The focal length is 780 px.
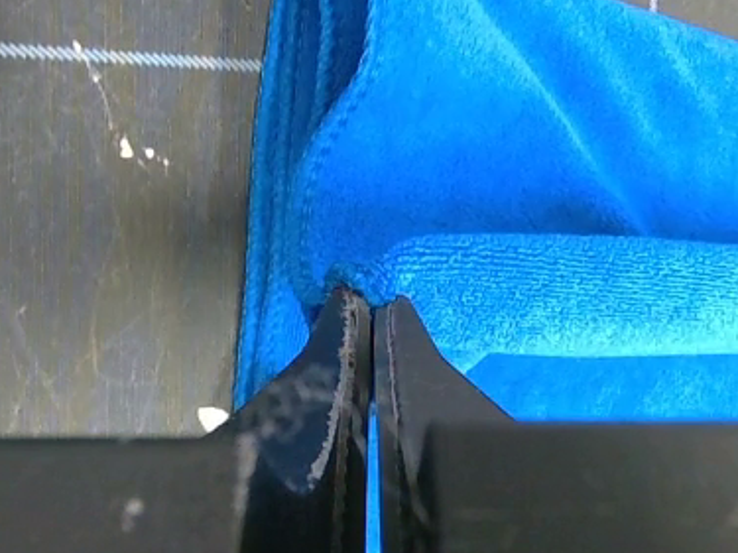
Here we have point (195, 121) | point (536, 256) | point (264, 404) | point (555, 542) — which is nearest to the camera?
point (555, 542)

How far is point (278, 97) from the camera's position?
8.02 inches

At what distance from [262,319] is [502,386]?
8.0 cm

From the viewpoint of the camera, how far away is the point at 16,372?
0.19m

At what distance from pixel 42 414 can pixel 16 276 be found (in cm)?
3.5

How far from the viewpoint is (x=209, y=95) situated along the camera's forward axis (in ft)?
0.66

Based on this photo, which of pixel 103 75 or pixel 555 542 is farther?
pixel 103 75

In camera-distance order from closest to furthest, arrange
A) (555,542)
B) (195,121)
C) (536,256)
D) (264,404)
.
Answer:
(555,542)
(264,404)
(536,256)
(195,121)

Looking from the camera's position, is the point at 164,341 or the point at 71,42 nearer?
the point at 71,42

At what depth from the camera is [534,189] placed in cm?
22.4

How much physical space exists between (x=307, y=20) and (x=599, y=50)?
0.315 ft

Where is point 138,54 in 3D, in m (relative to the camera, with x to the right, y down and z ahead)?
(-0.058, -0.056, 0.191)

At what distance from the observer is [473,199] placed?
0.21m

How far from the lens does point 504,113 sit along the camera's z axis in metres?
0.21

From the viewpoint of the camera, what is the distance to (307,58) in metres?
0.20

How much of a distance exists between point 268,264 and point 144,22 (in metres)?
0.07

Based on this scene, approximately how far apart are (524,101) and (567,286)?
63 mm

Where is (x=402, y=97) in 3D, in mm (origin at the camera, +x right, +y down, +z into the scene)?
(9, -46, 194)

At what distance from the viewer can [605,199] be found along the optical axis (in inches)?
9.38

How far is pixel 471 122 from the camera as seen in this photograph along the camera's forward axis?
20.8 centimetres

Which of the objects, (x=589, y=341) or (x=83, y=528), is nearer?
(x=83, y=528)

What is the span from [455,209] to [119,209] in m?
0.09

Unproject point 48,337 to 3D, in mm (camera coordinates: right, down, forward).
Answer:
(-79, 15, 193)
